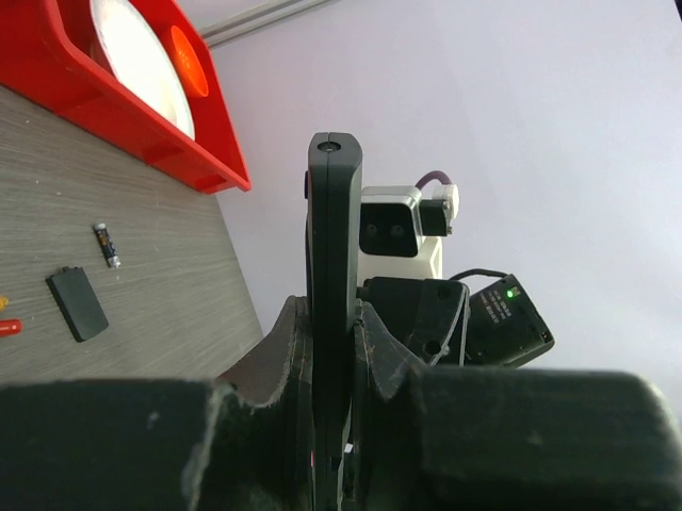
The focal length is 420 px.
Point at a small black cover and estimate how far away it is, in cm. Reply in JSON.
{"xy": [69, 284], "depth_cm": 32.8}
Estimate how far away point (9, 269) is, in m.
0.28
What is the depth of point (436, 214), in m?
0.26
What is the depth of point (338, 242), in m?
0.10
